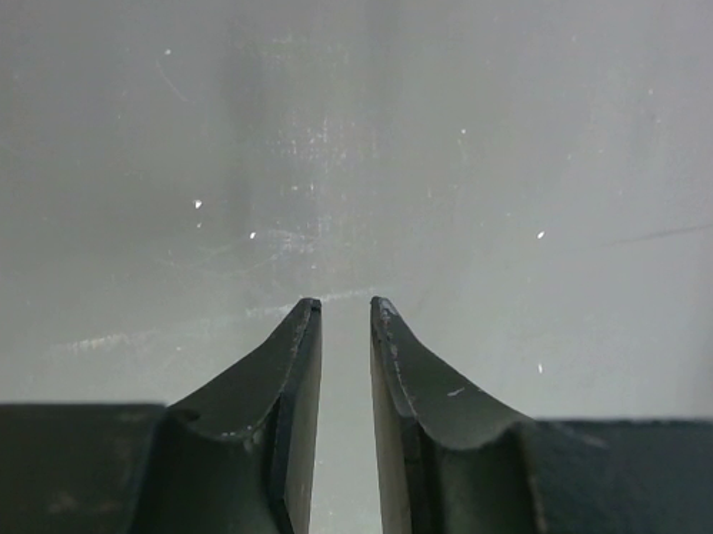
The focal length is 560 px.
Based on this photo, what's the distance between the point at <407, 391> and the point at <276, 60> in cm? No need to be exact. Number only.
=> 12
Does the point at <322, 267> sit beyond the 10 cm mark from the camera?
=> yes
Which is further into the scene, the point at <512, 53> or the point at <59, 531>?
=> point at <512, 53>
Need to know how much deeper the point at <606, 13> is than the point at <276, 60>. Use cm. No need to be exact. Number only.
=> 5
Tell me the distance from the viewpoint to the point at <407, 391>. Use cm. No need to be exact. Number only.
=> 8
